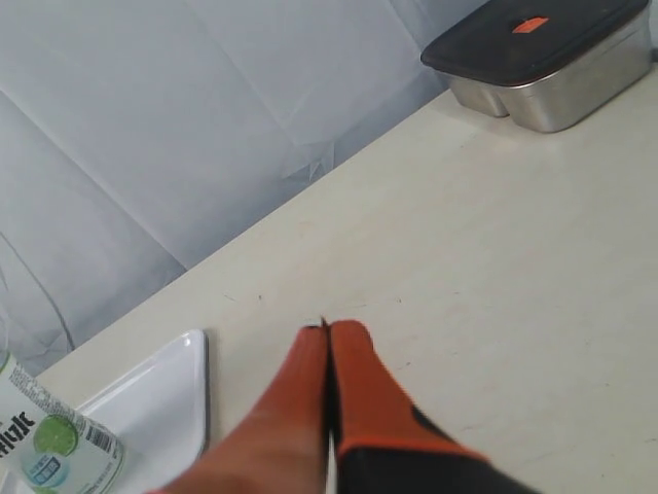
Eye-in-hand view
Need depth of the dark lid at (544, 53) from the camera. about 47.8 cm
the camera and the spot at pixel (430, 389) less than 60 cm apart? yes
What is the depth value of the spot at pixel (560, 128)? about 50.0 cm
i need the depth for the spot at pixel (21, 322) about 78.0 cm
